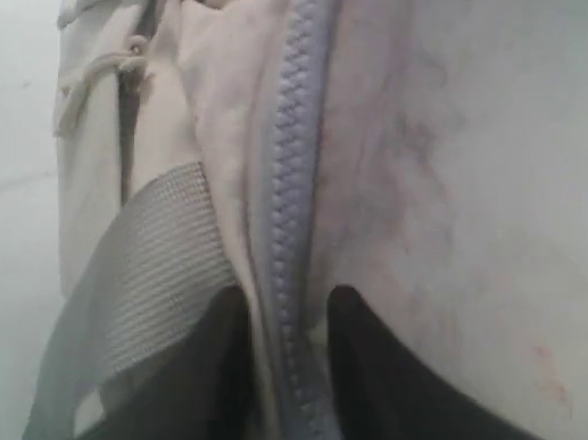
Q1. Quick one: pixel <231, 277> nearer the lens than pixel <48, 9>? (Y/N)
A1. Y.

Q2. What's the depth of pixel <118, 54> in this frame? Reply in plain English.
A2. In camera coordinates, pixel <118, 54> has a depth of 14.0 centimetres.

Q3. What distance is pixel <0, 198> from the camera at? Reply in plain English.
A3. Pixel <0, 198> lies at roughly 23.1 centimetres from the camera.

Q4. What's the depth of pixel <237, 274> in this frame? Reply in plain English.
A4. The distance from the camera to pixel <237, 274> is 11.5 centimetres.

